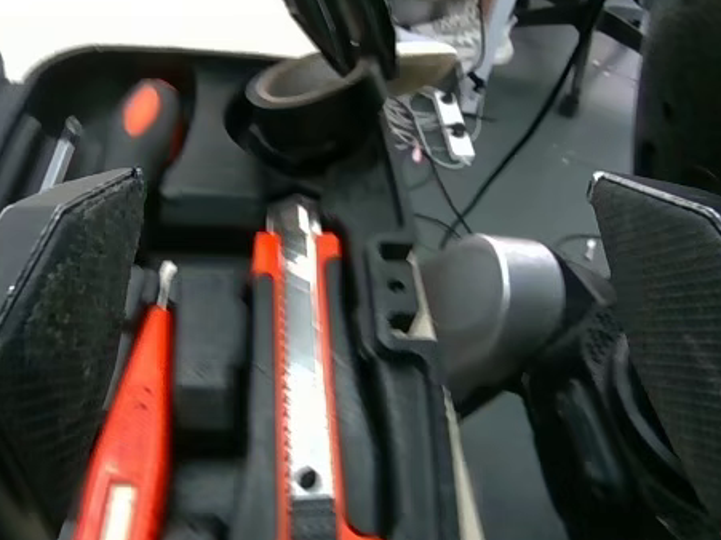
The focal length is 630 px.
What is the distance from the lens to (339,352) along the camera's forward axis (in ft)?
0.617

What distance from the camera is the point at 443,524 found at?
0.156 metres

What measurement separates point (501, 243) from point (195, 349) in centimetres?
19.0

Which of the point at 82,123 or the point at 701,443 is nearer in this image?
the point at 701,443

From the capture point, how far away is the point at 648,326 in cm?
8.6

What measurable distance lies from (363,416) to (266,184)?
99mm

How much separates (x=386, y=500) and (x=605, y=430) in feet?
0.600

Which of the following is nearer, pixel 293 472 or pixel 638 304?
pixel 638 304

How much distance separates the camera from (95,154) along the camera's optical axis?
246mm

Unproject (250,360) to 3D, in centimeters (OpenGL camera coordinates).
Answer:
(-3.2, -2.6, -18.2)

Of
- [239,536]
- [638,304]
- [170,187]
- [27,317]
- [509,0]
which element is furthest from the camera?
[509,0]

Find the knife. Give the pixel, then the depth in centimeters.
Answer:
(299, 376), 17.8 centimeters

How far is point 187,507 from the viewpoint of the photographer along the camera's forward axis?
0.518 ft

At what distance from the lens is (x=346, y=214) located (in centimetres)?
22.8

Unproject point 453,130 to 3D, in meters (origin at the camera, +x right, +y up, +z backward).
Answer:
(0.193, 0.295, -1.317)

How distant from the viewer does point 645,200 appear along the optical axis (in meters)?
0.088

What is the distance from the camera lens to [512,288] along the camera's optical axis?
0.309 meters
